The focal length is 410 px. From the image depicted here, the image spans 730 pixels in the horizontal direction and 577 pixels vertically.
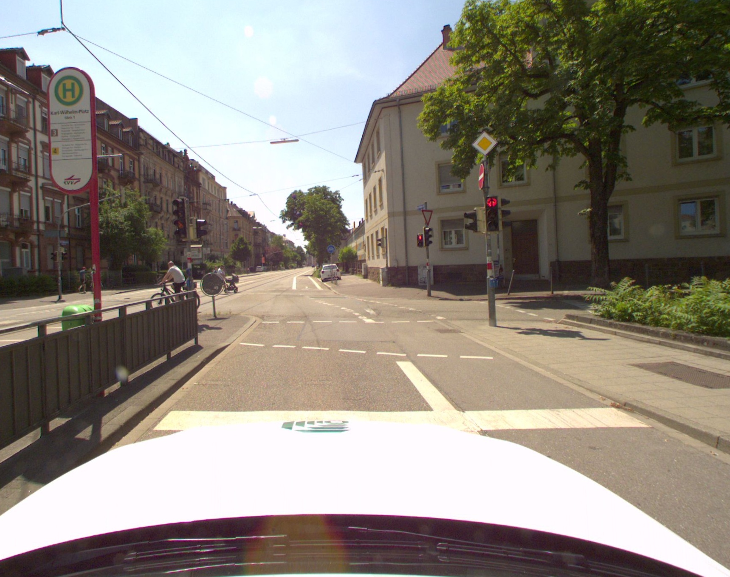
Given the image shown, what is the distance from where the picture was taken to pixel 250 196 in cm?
2342

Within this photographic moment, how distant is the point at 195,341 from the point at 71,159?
14.5 ft

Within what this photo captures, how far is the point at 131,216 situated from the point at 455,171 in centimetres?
2991

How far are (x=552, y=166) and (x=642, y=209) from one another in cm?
507

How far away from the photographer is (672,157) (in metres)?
19.0

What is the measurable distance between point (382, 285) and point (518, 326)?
47.1 feet

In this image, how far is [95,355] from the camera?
3971 millimetres

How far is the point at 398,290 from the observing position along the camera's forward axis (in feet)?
70.6

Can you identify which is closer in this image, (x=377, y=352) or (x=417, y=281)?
(x=377, y=352)

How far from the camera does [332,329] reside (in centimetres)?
992

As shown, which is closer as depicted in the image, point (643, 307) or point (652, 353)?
point (652, 353)

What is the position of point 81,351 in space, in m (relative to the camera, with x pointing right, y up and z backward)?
(-2.85, -0.63, -3.81)

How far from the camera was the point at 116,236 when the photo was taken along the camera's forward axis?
32.0 metres

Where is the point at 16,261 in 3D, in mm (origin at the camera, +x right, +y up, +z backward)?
(-25415, 1831, -26737)

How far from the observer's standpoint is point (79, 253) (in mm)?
34794

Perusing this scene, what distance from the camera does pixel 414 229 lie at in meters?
23.3

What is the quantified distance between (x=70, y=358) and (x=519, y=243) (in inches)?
859

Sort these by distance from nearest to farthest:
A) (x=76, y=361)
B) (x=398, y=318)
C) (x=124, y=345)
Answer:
(x=76, y=361) → (x=124, y=345) → (x=398, y=318)

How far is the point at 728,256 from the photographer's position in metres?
18.4

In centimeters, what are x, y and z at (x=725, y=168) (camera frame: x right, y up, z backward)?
(1402, 476, -1818)

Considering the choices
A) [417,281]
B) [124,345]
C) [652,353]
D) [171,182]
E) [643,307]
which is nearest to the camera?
[124,345]

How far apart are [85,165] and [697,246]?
2212cm

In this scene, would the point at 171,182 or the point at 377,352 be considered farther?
the point at 171,182
